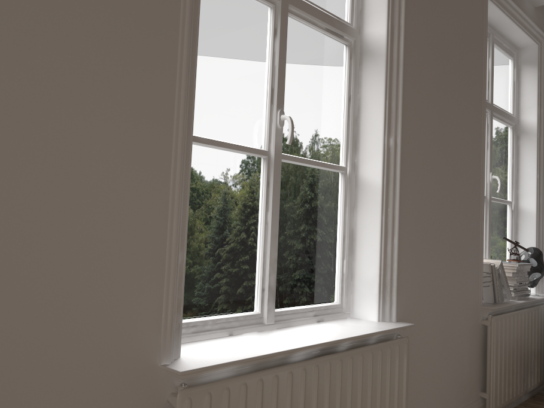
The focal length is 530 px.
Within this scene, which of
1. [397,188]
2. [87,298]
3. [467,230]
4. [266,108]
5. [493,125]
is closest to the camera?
[87,298]

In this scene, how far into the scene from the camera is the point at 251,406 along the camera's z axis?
1558mm

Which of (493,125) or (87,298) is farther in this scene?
(493,125)

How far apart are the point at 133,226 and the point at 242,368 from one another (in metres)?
0.56

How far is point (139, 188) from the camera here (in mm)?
1366

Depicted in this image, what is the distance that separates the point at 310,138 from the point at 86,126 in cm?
115

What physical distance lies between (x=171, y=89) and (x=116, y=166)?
0.27m

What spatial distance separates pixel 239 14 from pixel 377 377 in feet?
4.82

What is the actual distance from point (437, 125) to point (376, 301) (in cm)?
96

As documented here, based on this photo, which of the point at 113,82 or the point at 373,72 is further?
the point at 373,72

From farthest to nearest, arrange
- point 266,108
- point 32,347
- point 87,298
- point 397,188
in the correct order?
point 397,188 → point 266,108 → point 87,298 → point 32,347

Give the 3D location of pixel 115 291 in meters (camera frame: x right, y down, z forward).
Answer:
(-0.39, 0.22, 1.32)

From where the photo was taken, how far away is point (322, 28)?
88.9 inches

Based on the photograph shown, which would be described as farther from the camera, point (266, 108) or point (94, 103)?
point (266, 108)

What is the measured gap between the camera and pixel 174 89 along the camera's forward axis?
1447mm

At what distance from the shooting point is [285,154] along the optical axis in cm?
209

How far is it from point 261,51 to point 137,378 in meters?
1.25

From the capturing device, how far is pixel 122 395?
1.33 m

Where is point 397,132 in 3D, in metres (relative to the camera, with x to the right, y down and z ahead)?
(0.56, -0.32, 2.35)

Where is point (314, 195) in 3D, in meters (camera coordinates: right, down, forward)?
(0.18, -0.04, 2.24)

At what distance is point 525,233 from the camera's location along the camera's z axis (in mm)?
3949

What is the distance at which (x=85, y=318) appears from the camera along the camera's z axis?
1.26m

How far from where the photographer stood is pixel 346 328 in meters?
2.10
